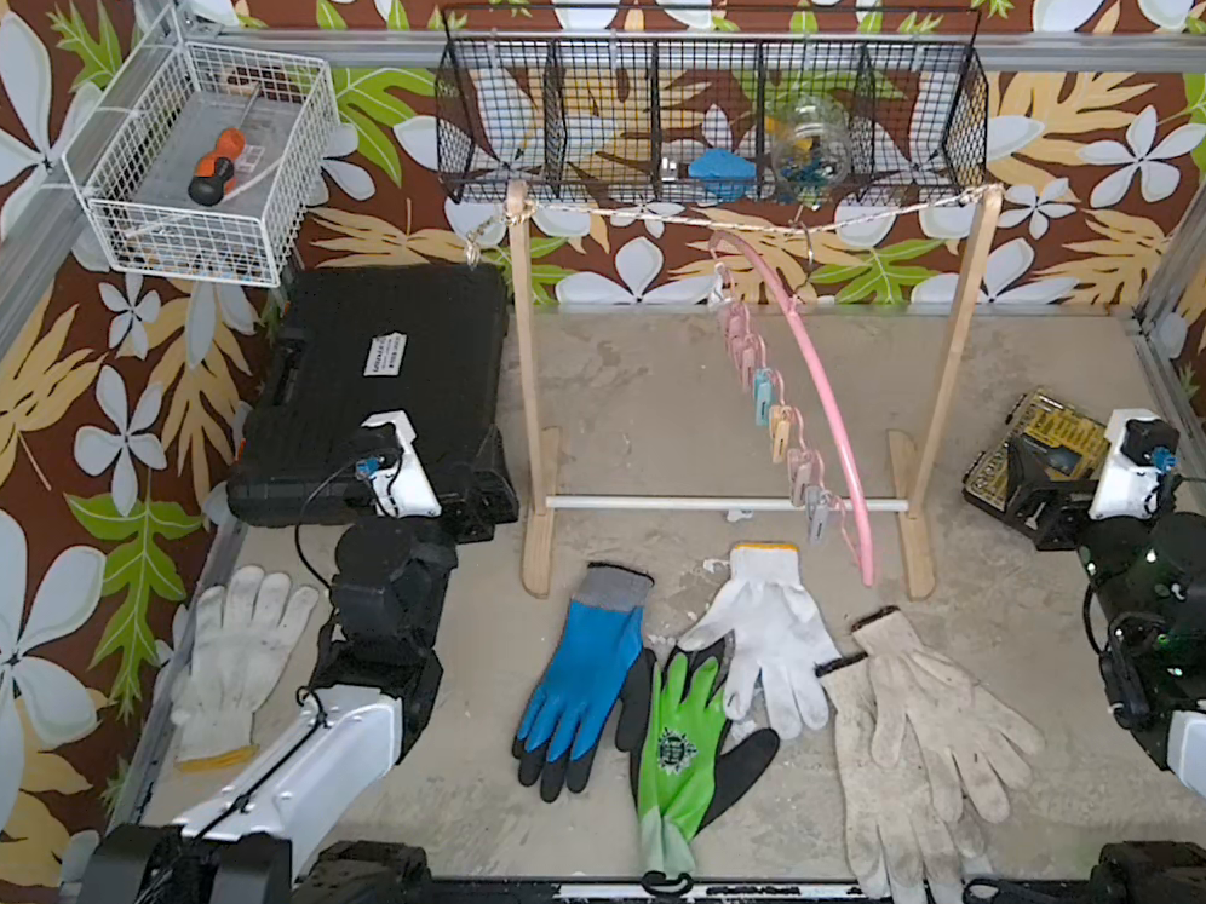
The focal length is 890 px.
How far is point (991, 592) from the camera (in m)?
0.968
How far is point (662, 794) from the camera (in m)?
0.817
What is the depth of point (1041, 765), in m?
0.852
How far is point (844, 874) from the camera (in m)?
0.791
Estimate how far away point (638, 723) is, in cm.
85.3
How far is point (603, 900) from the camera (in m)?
0.787
